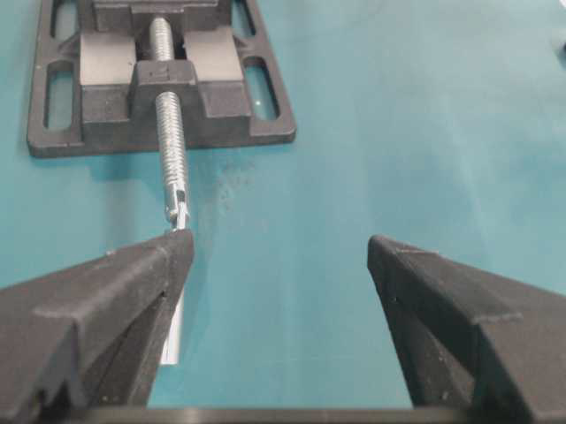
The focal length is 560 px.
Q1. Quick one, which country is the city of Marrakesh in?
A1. Marrakesh is in Morocco.

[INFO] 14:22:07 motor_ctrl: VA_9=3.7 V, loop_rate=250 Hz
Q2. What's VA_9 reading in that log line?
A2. 3.7 V

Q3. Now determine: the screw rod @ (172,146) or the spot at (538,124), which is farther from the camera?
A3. the spot at (538,124)

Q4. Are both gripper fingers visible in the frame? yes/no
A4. Yes, both are visible.

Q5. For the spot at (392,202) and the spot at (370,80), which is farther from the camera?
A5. the spot at (370,80)

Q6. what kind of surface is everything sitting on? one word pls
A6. Table

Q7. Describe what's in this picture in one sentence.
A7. A wrist-camera view of a dark metal vise with a threaded screw and a thin handle, on a blue-green surface, with two dark gripper fingers in the foreground.

